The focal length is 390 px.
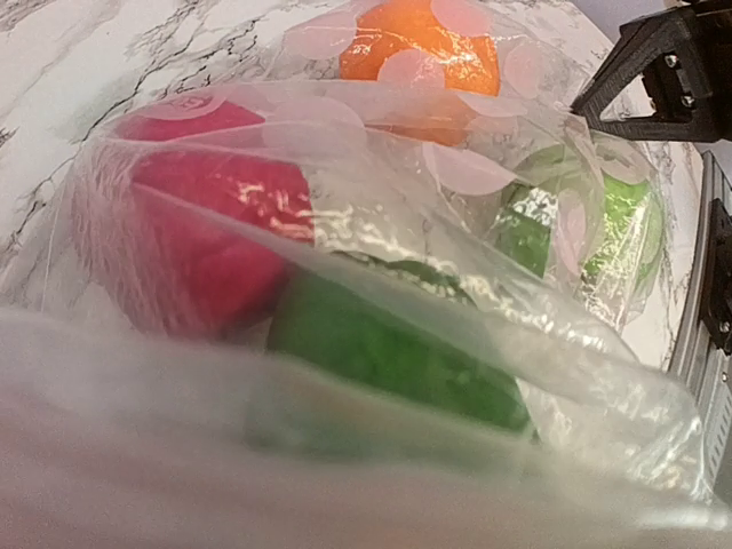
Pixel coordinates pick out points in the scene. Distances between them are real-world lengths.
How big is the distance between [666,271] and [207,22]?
37.1cm

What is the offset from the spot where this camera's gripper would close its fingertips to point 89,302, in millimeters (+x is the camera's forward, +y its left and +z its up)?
(32, 113, 45)

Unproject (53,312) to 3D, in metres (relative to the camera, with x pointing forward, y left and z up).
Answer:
(0.118, 0.128, -0.012)

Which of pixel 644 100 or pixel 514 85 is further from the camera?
pixel 644 100

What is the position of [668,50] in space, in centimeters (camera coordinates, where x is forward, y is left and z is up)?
(11.9, -13.6, 10.6)

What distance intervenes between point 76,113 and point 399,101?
15.8 cm

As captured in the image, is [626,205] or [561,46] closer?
[626,205]

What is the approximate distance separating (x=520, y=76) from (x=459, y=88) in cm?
3.9

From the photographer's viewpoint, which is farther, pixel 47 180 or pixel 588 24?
pixel 588 24

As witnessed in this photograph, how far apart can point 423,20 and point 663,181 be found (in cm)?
31.0

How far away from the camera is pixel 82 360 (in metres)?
0.12

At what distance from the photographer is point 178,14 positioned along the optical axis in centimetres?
17.2

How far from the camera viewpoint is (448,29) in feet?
0.42

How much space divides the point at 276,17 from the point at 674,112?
230 millimetres

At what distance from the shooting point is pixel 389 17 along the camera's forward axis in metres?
0.13

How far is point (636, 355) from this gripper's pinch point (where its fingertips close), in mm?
210

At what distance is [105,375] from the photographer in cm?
11.9

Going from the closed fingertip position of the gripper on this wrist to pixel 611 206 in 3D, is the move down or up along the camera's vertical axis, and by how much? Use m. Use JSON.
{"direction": "up", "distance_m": 0.085}

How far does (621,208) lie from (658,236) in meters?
0.03

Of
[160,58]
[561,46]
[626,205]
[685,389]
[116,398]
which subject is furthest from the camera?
[561,46]

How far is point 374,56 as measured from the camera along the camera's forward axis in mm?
129

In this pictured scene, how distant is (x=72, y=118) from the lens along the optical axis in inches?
5.43

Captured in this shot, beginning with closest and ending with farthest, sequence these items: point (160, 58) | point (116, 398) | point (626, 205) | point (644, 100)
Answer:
point (116, 398) → point (626, 205) → point (160, 58) → point (644, 100)

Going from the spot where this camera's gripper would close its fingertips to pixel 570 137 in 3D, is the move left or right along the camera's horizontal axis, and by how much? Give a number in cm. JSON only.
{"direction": "right", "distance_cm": 7.6}

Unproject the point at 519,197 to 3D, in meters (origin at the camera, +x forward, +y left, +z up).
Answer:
(0.118, -0.048, 0.028)

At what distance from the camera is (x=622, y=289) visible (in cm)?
13.9

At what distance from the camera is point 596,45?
0.33m
